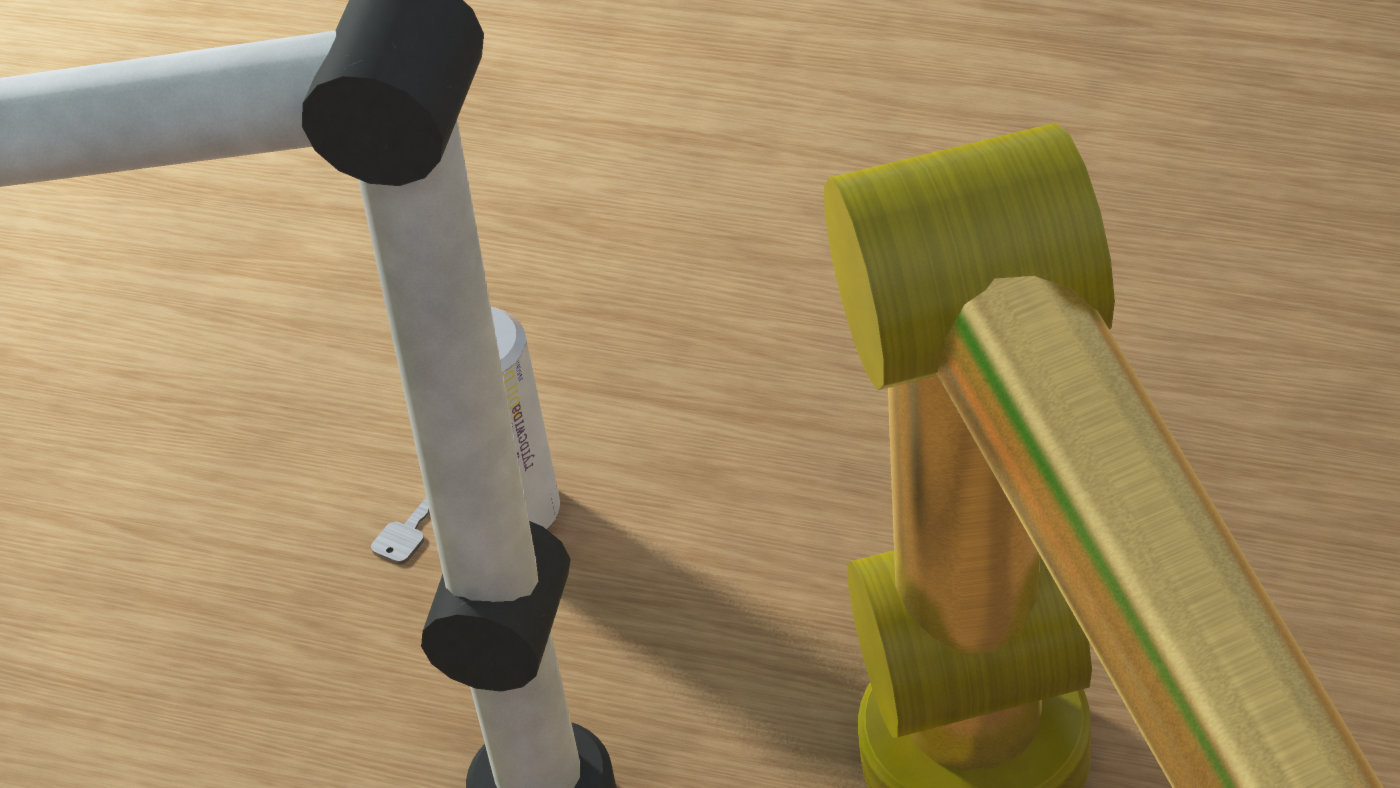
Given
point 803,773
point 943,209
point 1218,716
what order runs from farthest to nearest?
point 803,773
point 943,209
point 1218,716

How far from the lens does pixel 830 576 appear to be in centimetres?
154.9

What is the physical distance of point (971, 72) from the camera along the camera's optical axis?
1805 millimetres

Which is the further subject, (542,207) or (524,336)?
(542,207)

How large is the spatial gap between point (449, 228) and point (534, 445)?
0.398 metres

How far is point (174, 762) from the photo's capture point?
1.511 metres

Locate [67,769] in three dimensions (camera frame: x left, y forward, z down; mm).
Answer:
(318, 1515, 189)

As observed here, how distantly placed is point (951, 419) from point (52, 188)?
31.52 inches

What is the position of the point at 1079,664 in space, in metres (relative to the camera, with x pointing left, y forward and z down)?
(-0.171, 1.358, 0.122)

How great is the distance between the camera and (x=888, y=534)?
1565 millimetres

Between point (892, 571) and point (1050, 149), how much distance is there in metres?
0.280

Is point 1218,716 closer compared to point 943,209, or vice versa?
point 1218,716

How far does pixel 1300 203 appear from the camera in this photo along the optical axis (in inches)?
66.92

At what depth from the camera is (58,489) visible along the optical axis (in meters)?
1.648

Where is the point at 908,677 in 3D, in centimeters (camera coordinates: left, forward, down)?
(-9.3, 134.3, 12.6)

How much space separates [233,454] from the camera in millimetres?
1652

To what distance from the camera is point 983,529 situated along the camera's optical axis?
126.6 centimetres

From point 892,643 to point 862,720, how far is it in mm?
112

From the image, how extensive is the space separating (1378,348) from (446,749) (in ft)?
1.784

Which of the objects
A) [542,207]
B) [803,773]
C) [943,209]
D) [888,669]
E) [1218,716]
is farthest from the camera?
[542,207]

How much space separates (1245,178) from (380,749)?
59.9cm

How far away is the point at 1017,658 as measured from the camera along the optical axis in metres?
1.349

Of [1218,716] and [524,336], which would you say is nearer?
[1218,716]
